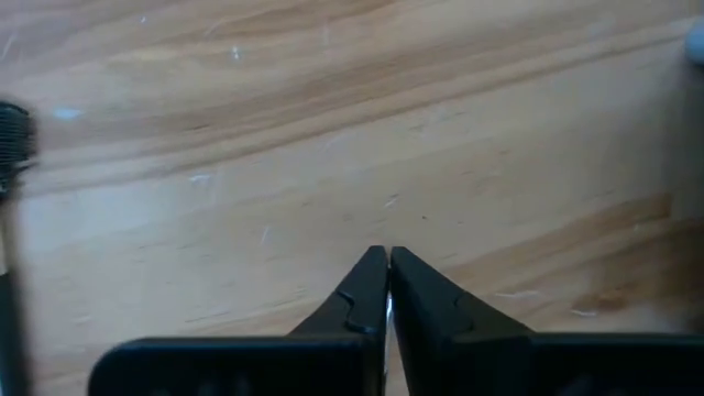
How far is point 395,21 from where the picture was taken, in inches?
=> 3.4 in.
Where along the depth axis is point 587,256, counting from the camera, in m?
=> The depth is 0.113 m.
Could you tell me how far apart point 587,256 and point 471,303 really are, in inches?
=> Best guess: 2.6 in.
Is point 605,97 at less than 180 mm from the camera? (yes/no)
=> Yes.
